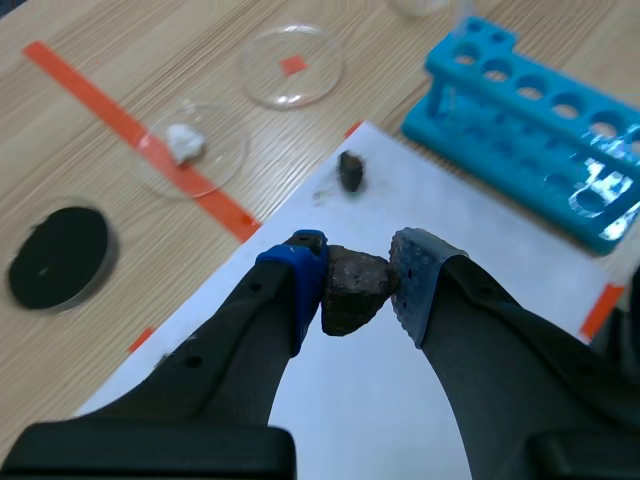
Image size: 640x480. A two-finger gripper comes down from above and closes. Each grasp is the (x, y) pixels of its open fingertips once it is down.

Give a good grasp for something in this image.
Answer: [[323, 178], [376, 175]]

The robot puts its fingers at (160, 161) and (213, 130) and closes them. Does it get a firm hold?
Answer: Yes

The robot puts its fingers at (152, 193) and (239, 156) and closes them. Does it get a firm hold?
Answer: No

